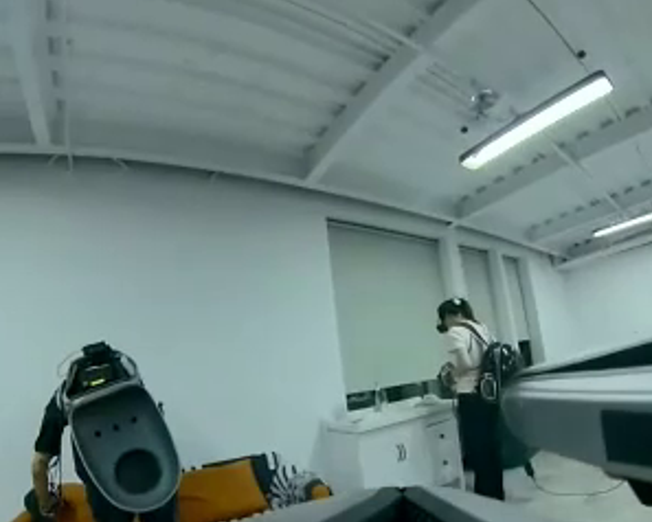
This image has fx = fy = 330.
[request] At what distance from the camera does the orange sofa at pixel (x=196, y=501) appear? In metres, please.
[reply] It's roughly 1.47 m from the lens.
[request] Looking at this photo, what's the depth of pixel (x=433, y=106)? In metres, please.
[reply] 2.18 m.
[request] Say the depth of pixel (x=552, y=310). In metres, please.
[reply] 4.12 m from the camera.
